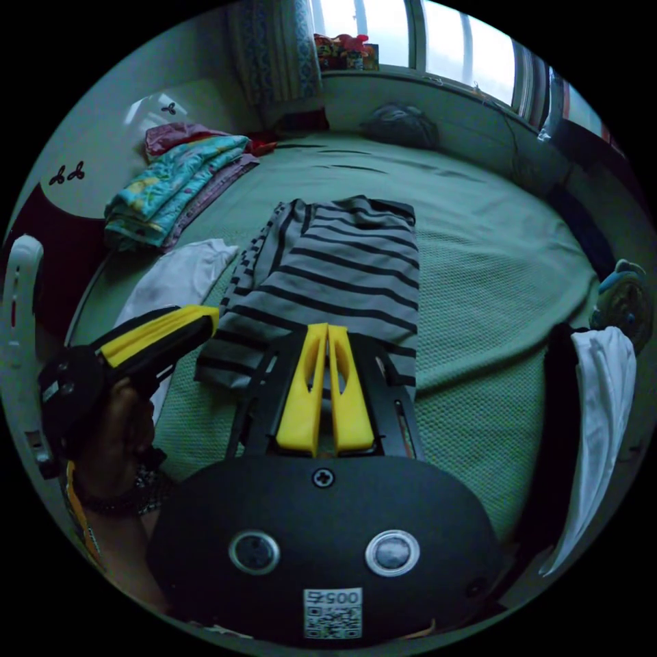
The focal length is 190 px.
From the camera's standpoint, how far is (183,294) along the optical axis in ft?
0.857

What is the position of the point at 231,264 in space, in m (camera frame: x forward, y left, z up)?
(0.281, 0.163, 0.115)

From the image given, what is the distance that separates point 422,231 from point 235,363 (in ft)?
1.178

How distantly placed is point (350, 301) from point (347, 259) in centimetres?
5.9

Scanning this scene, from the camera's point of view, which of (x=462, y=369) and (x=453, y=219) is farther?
(x=453, y=219)

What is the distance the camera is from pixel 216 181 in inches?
16.18

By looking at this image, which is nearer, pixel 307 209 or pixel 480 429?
pixel 480 429

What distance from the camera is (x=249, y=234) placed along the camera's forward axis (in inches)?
12.74

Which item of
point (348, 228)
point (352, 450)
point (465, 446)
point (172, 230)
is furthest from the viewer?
point (172, 230)

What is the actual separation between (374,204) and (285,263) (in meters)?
0.194

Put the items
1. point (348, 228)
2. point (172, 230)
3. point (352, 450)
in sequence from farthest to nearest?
point (172, 230)
point (348, 228)
point (352, 450)

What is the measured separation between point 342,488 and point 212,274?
330 millimetres

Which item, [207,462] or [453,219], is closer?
[207,462]

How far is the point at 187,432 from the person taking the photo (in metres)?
0.194

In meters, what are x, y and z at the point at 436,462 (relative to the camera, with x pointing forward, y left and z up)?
(0.161, -0.115, -0.138)

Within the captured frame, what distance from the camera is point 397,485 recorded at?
0.042m

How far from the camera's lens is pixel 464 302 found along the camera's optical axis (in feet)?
0.775

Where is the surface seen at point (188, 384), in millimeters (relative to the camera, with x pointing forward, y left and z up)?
(217, 196, -69)

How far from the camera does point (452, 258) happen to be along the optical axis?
26.3cm

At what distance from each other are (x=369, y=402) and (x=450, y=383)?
0.559 ft

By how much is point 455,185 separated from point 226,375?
751mm

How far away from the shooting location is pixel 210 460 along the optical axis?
0.180m

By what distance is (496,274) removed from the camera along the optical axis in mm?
252
